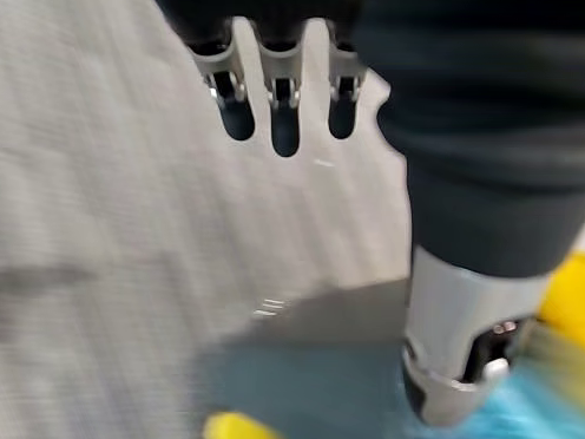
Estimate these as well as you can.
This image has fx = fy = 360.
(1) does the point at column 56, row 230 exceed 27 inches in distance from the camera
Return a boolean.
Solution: false
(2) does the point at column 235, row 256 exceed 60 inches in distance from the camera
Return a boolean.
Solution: false
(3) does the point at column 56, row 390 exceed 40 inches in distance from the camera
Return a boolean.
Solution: false
